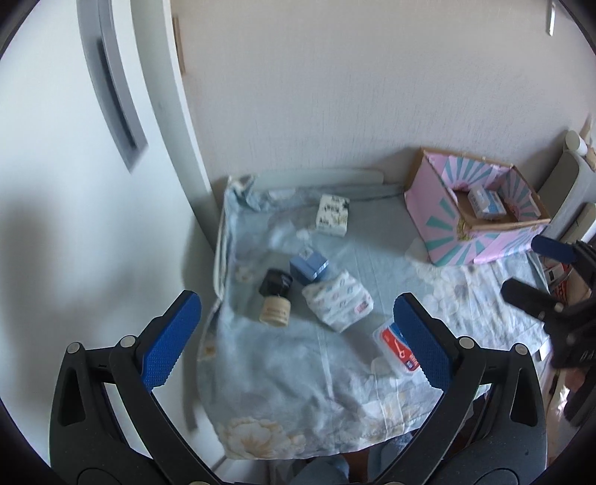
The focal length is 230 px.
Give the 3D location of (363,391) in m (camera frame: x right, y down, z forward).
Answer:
(0.085, 0.196, 0.235)

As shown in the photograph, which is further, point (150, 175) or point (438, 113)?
point (438, 113)

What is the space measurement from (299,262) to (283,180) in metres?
0.174

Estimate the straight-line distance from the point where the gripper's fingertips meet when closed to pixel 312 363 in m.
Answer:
0.182

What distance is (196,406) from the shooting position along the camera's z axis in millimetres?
236

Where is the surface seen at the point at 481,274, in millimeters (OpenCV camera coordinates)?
(346, 70, 322)

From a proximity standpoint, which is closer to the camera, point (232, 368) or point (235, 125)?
point (232, 368)

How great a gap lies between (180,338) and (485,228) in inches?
14.25

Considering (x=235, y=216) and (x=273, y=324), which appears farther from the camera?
(x=235, y=216)

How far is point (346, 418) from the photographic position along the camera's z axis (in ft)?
0.700

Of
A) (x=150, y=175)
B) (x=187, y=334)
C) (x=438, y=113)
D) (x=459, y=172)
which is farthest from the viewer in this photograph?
(x=459, y=172)

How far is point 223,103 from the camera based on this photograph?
27.9cm

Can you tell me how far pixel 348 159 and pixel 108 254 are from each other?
0.368 metres

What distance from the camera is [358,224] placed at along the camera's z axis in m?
0.390

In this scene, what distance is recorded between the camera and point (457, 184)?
0.385 m

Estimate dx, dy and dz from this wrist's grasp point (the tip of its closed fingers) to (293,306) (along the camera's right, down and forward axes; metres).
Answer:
(-0.003, 0.061, 0.177)

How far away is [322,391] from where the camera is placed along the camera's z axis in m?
0.237

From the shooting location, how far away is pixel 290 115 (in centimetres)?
30.8

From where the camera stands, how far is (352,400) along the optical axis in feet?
0.748

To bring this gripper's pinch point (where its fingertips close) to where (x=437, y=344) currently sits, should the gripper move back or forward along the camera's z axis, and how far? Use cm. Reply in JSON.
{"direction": "back", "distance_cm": 6.6}

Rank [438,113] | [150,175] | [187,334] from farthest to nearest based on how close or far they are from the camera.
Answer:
[438,113], [150,175], [187,334]

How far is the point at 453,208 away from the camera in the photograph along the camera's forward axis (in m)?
0.273

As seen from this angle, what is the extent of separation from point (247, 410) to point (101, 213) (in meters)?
0.269

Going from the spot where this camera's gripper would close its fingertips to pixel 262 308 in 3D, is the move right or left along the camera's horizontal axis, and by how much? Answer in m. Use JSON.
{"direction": "left", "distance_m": 0.043}

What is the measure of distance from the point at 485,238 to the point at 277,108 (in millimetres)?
371

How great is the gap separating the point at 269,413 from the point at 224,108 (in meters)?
0.416

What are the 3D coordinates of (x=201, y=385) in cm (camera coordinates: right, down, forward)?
(-12.5, 19.5, 23.7)
